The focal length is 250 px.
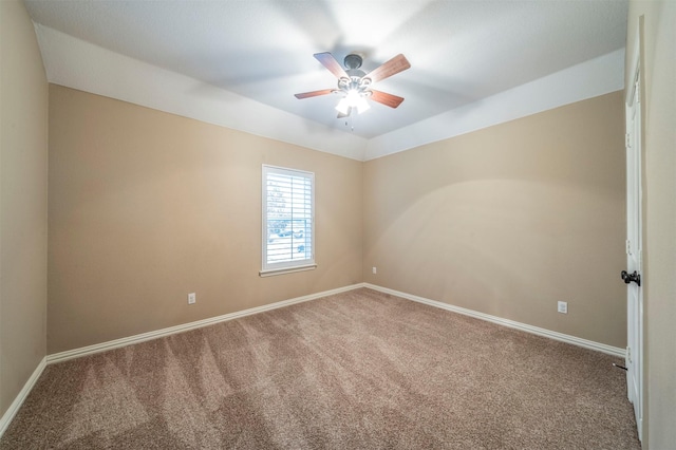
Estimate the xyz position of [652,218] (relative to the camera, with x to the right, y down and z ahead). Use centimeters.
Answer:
(141, -3, 112)

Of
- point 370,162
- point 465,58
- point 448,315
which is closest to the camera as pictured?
point 465,58

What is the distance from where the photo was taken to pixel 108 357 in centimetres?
233

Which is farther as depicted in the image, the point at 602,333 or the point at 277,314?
the point at 277,314

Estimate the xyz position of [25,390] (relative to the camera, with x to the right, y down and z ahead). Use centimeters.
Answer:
(-227, 120, 181)

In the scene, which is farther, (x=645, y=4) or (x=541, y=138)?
(x=541, y=138)

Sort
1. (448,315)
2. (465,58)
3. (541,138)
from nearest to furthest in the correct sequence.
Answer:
(465,58) → (541,138) → (448,315)

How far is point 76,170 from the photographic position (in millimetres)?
2357

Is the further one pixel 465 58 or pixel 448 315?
pixel 448 315

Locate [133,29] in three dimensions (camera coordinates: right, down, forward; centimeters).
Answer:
(-166, -159, 202)

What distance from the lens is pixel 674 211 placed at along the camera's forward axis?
32.5 inches

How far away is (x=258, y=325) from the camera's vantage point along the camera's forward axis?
3.07m

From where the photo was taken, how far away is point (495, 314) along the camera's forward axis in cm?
313

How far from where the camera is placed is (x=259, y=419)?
5.25ft

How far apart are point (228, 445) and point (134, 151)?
2824 millimetres

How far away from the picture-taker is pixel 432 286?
379cm

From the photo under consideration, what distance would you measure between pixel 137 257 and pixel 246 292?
4.29ft

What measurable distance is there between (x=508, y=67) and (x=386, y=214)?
258 centimetres

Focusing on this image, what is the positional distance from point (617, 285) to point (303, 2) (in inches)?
144

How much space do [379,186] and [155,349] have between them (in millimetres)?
3878

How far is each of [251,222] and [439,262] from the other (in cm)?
280

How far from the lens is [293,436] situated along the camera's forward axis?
1.47 metres

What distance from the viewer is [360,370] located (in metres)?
2.15
